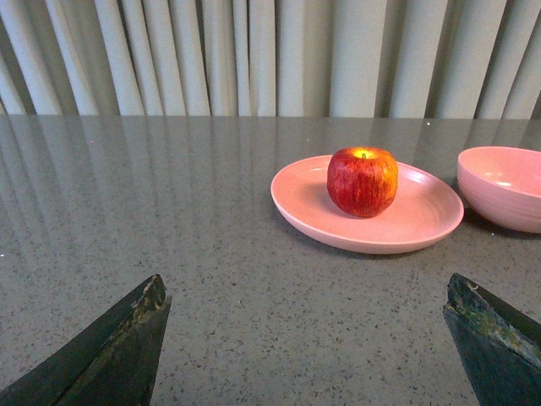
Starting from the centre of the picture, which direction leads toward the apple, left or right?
Right.
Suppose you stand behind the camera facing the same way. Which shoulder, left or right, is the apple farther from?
Left.
